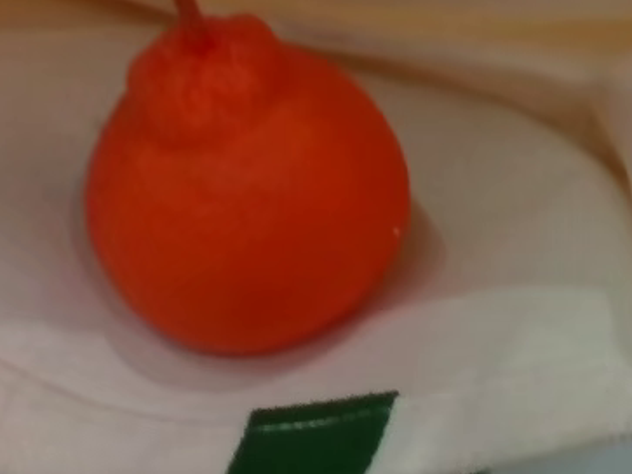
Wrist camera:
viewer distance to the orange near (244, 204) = 260 millimetres.
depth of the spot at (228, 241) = 262 millimetres.
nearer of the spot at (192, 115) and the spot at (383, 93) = The spot at (192, 115).
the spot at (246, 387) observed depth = 281 millimetres.
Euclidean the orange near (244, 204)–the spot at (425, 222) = 72 millimetres.
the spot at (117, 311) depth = 297 millimetres.
